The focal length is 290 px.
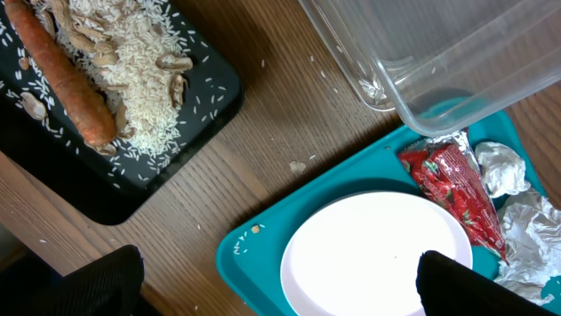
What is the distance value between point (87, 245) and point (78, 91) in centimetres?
18.2

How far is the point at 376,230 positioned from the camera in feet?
0.935

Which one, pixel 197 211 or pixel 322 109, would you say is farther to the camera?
pixel 197 211

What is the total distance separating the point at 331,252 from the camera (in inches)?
11.69

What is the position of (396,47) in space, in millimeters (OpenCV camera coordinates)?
(93, -88, 230)

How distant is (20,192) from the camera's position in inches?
11.59

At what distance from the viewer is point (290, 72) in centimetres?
24.3

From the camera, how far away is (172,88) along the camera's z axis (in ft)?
0.799

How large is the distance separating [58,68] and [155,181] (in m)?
0.119

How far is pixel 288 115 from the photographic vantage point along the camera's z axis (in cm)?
25.6

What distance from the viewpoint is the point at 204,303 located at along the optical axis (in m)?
0.340

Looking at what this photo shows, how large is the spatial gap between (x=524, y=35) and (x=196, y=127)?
0.279 metres

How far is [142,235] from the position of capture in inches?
12.14

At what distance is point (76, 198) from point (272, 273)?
0.669 feet

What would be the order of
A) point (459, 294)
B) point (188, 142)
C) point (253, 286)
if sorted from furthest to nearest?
1. point (253, 286)
2. point (188, 142)
3. point (459, 294)

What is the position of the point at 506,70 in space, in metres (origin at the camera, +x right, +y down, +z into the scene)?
(0.186, -0.072, 0.236)

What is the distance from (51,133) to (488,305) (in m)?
0.333

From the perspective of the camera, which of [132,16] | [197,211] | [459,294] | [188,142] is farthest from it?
[197,211]

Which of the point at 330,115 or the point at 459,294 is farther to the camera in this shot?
the point at 330,115

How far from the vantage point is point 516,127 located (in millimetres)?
253

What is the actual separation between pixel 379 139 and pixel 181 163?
177 mm

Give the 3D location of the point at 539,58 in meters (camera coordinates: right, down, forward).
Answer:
(0.210, -0.081, 0.232)
